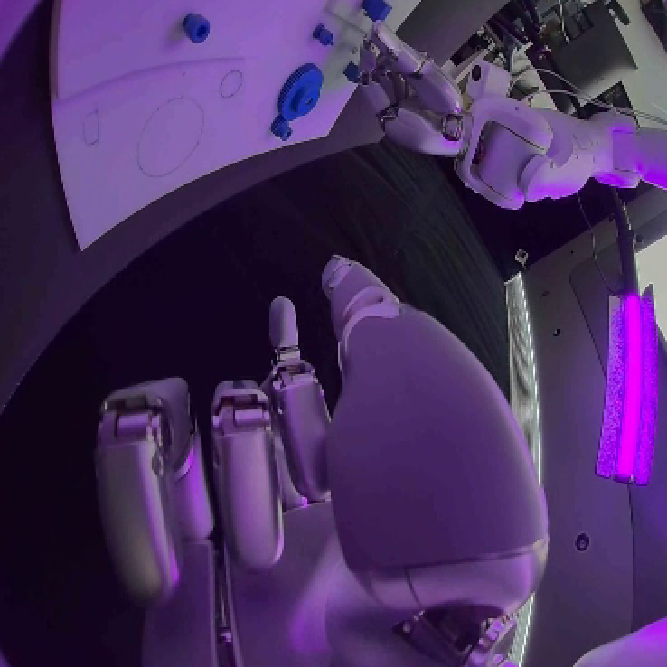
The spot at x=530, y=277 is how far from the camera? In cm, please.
212.8 centimetres
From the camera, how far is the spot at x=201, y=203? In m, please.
0.287 metres
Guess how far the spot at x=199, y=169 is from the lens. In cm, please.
22.0 centimetres
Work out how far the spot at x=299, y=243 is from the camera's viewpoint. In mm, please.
657 millimetres
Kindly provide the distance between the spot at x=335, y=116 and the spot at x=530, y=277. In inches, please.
109.8 inches
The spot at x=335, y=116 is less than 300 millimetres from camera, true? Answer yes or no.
No
